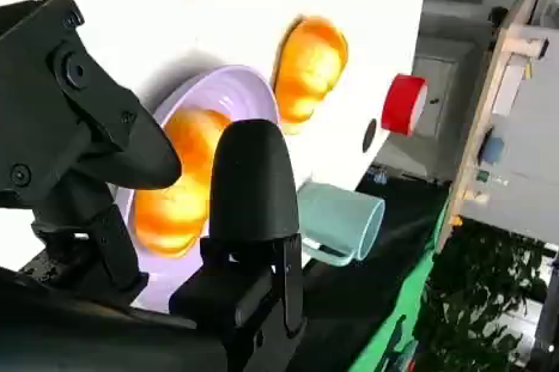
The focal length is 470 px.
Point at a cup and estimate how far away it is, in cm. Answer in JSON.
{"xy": [341, 219], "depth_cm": 55.9}
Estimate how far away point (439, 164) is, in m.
2.31
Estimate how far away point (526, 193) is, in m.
2.37
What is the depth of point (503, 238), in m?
3.96
